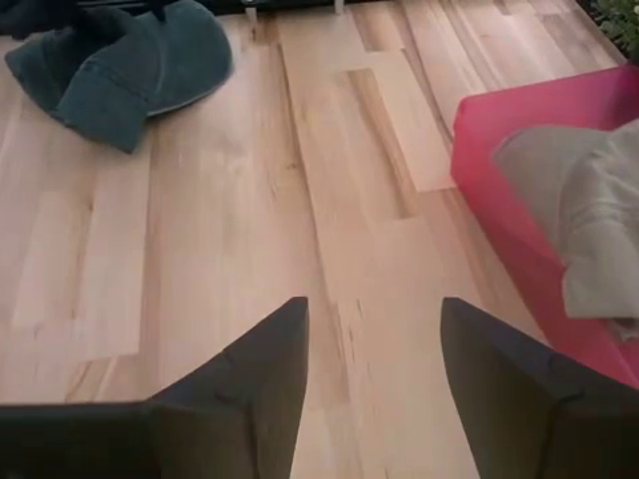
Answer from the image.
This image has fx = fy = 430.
To center the dark green hat near (116, 60) on the gripper's axis, what sideways and vertical motion is required?
(a) left: 21 cm / down: 7 cm (b) left: 21 cm / up: 7 cm (c) right: 21 cm / up: 7 cm (d) right: 21 cm / down: 7 cm
Answer:
b
Forward gap along the approach axis between gripper tips and the dark green hat near (116, 60)?
(a) 32 cm (b) 51 cm
Answer:
a
